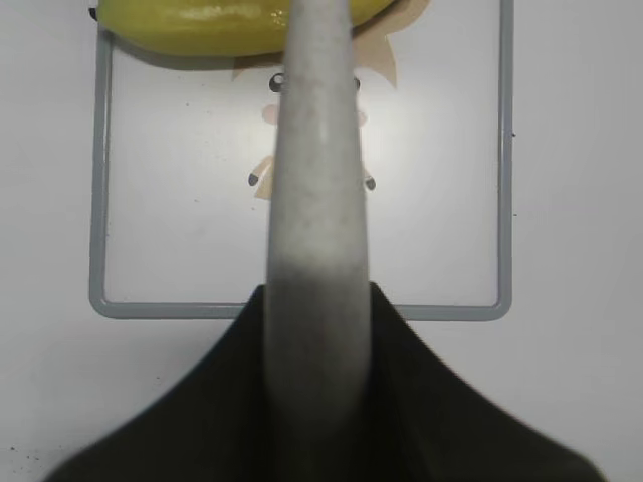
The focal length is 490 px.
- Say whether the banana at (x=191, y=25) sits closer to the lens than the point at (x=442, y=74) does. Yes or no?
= Yes.
